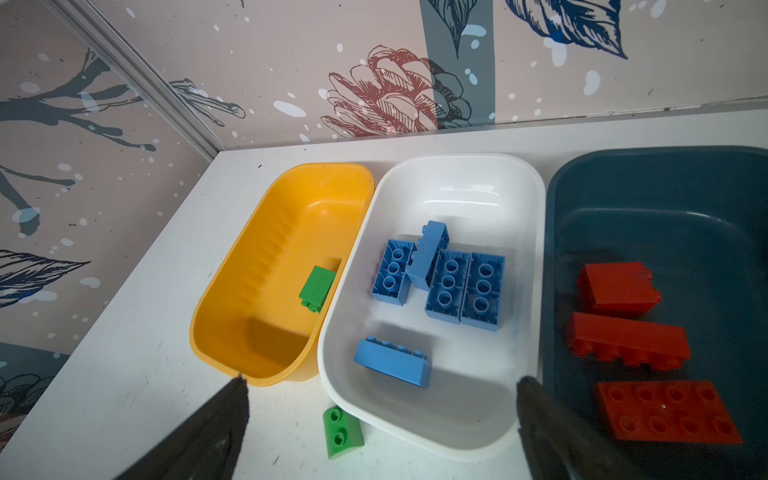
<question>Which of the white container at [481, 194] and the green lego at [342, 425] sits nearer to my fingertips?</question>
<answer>the green lego</answer>
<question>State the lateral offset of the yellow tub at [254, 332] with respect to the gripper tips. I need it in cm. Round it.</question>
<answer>15 cm to the left</answer>
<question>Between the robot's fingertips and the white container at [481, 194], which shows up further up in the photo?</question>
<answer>the white container at [481, 194]</answer>
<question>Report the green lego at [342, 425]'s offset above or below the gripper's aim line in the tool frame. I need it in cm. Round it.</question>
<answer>15 cm down</answer>
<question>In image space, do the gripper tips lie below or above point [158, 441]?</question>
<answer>above</answer>
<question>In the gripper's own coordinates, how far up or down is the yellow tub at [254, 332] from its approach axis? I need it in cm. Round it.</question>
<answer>16 cm down</answer>
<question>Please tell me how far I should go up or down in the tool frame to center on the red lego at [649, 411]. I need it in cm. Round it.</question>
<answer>9 cm down</answer>
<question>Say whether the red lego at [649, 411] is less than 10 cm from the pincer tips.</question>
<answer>no</answer>
